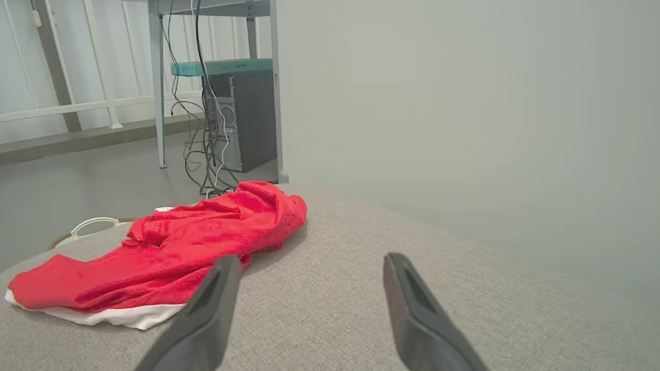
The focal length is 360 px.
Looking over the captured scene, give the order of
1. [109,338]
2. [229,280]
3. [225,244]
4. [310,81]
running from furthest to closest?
[310,81], [225,244], [109,338], [229,280]

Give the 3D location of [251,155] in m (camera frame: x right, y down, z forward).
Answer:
(-0.415, -0.158, 1.891)

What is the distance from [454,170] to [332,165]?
1.058 ft

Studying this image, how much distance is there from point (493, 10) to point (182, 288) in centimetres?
62.0

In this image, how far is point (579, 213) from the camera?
584mm

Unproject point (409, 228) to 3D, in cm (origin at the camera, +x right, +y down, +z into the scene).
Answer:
(9.7, 5.4, 44.1)

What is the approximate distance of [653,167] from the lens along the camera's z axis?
513mm

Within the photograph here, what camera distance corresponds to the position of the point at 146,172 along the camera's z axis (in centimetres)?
175.7

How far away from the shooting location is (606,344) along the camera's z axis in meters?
0.254

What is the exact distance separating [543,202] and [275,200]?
18.75 inches

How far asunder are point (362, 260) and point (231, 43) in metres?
2.276

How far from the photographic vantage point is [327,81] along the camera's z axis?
880 mm

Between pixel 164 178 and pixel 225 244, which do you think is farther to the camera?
pixel 164 178

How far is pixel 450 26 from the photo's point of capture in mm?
664

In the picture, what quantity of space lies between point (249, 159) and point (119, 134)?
0.735 metres

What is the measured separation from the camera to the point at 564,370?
0.227m

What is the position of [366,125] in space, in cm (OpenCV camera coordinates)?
(8.0, -13.2, 83.2)

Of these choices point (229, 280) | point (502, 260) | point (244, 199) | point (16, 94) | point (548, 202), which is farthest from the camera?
point (16, 94)

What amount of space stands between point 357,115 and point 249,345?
669 mm

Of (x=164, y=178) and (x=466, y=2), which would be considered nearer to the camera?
(x=466, y=2)

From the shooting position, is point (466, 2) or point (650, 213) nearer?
point (650, 213)

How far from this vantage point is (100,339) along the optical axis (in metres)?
0.253

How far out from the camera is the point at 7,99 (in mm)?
1579
